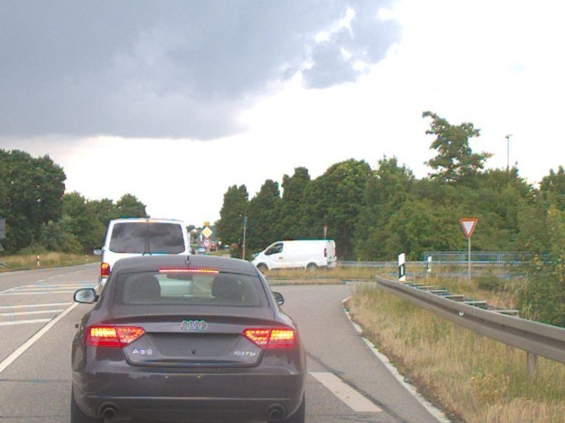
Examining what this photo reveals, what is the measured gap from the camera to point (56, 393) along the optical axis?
11.4 m

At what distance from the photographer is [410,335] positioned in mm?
16763

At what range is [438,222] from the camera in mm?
72687

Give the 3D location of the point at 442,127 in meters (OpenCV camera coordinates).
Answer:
(10.46, -5.25, 76.28)

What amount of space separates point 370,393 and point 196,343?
426cm

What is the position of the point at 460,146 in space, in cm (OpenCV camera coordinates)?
(1176, -410, 7682)

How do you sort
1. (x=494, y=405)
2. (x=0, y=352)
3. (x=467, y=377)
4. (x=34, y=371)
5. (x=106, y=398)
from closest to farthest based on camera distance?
1. (x=106, y=398)
2. (x=494, y=405)
3. (x=467, y=377)
4. (x=34, y=371)
5. (x=0, y=352)

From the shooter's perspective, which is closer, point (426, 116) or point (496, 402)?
point (496, 402)

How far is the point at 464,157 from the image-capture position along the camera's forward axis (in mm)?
76032

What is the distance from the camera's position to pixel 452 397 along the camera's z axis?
1113 cm

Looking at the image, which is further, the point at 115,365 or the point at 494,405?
the point at 494,405

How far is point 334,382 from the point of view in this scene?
12.7 metres

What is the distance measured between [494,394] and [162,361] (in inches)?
139

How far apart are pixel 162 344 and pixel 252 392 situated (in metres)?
0.77

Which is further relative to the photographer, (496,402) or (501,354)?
(501,354)

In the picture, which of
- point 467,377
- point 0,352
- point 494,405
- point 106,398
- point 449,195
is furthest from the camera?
point 449,195

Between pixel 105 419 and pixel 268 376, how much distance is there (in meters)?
1.29

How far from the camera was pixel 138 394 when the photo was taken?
7.99 m

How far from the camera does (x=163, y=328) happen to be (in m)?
8.02

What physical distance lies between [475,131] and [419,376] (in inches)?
2565

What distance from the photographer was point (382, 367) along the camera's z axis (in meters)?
14.3

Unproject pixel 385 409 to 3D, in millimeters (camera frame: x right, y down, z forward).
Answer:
(965, 1782, 10847)

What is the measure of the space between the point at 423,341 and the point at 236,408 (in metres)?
7.88
